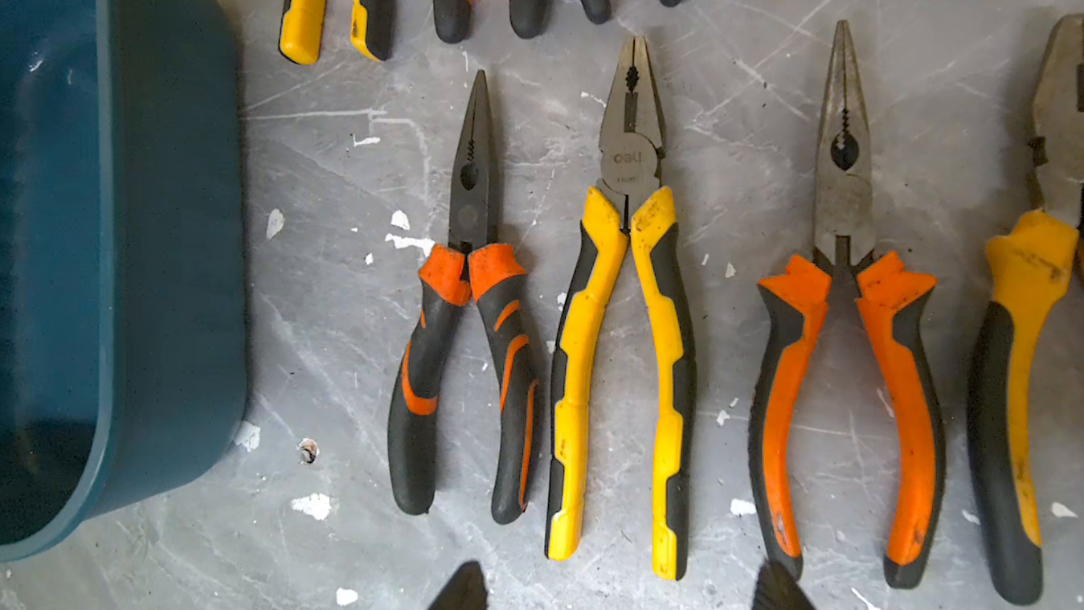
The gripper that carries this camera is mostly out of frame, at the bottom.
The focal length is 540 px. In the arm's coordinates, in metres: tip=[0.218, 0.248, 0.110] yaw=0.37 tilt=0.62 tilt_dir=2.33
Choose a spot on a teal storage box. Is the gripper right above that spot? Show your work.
Teal storage box: pixel (33, 288)
Going straight down, the gripper lands at: (683, 475)
Offset right in the picture: about -0.336 m
Offset up in the picture: about 0.066 m
Picture right, in the arm's axes = (cos(yaw), sin(yaw)) = (cos(0.37), sin(0.37)) = (0.932, 0.362)
Picture up, in the arm's axes = (-sin(yaw), cos(yaw)) = (-0.362, 0.932)
Move = offset right * picture right + offset up * picture up = -0.336 * (0.932, 0.362) + 0.066 * (-0.362, 0.932) = (-0.337, -0.060) m
New position = tip + move = (0.218, 0.248) + (-0.337, -0.060) = (-0.119, 0.188) m
Length of the move = sqrt((-0.337)^2 + (-0.060)^2) = 0.342 m
Lined up (within 0.02 m)? 0.342 >= 0.02, so no
